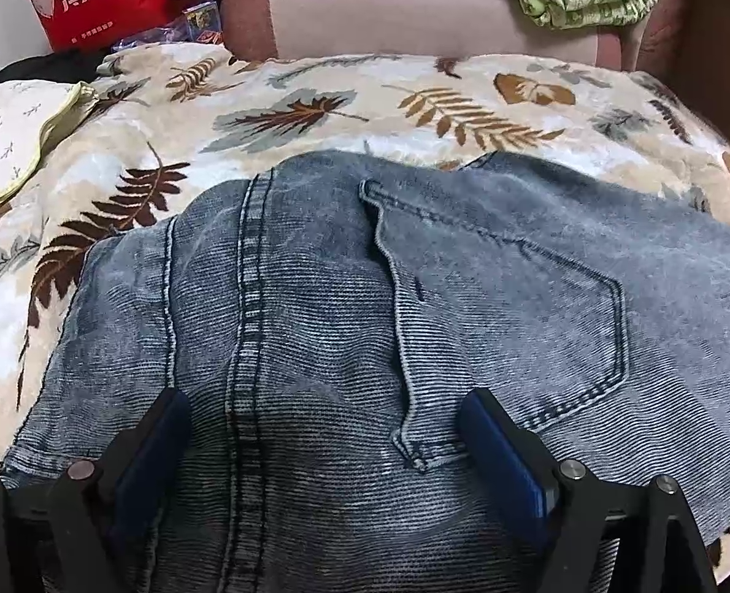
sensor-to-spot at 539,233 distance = 188 mm
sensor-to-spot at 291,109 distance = 326 mm
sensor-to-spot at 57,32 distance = 367 mm
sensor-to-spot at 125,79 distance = 441 mm
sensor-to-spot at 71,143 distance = 206 mm
